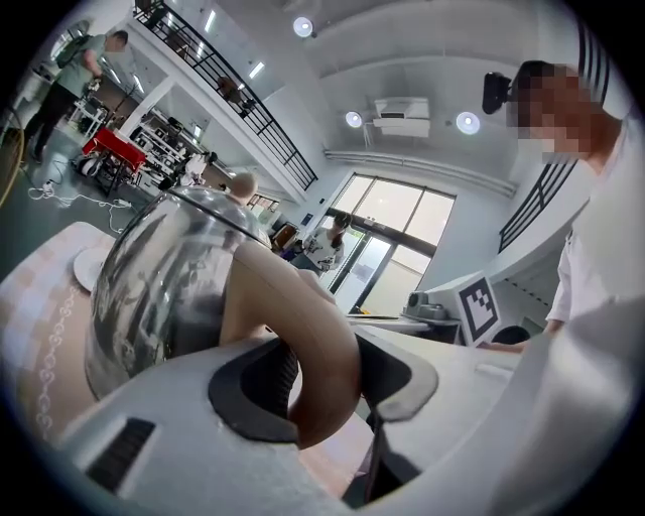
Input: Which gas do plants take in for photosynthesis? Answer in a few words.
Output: Carbon dioxide
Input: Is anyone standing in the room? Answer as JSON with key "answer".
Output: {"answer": "yes"}
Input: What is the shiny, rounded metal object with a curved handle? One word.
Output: Kettle
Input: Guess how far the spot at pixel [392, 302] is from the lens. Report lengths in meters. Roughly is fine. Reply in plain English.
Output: It's 3.3 m away.
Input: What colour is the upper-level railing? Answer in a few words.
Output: Black
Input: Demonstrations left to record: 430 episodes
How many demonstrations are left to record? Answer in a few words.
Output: 430 episodes
